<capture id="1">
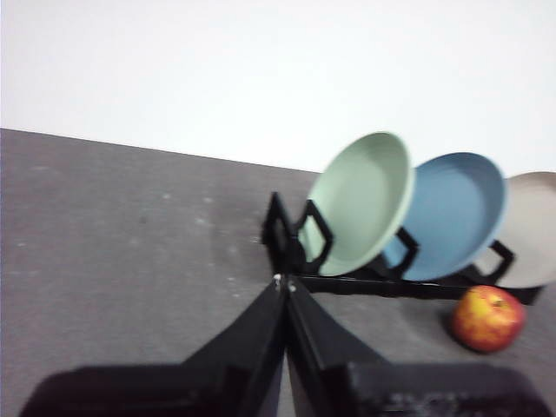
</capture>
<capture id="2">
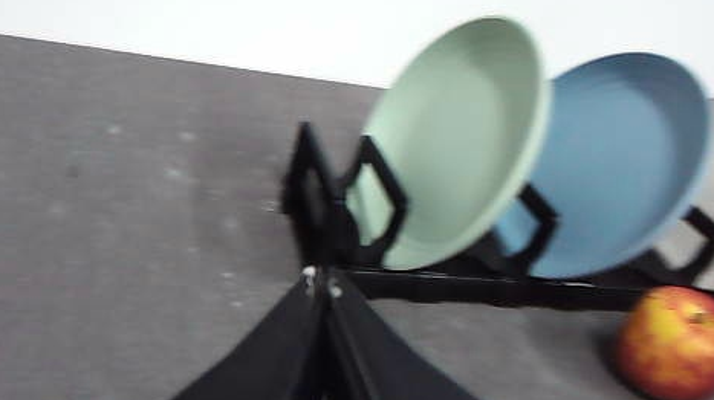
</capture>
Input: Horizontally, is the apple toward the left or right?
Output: right
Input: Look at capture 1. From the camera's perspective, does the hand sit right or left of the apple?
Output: left
